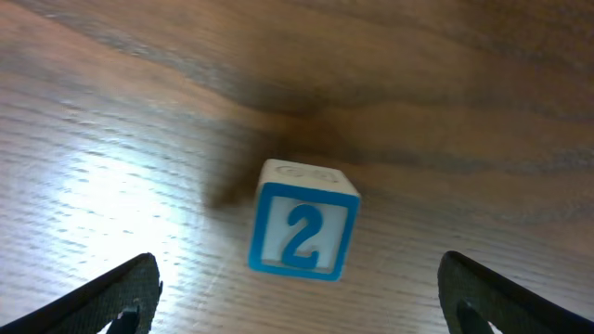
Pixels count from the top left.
depth reading for the block - 8.7cm
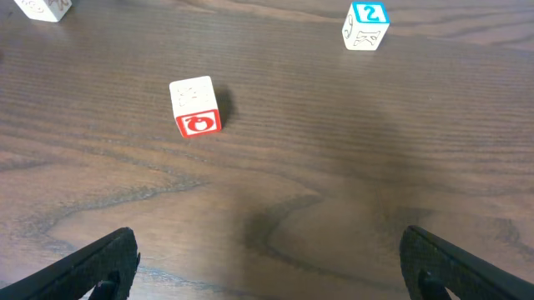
depth reading for the block near <365, 25> - 23.2cm
